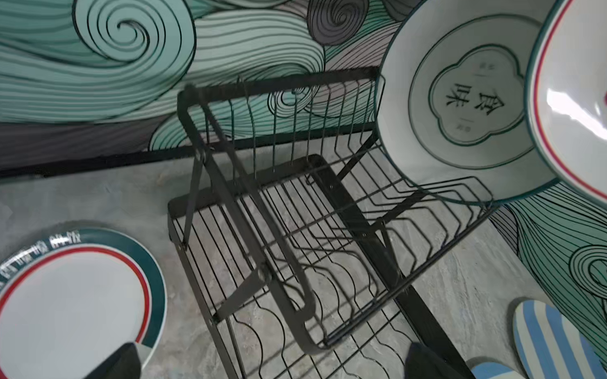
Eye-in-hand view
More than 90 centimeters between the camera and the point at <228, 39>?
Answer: no
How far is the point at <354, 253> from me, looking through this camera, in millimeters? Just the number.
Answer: 487
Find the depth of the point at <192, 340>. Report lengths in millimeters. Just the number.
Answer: 332
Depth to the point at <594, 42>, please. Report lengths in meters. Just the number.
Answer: 0.215
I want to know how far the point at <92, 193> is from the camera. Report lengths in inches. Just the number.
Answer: 14.6
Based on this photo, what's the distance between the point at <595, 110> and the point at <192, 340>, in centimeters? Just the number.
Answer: 43.4
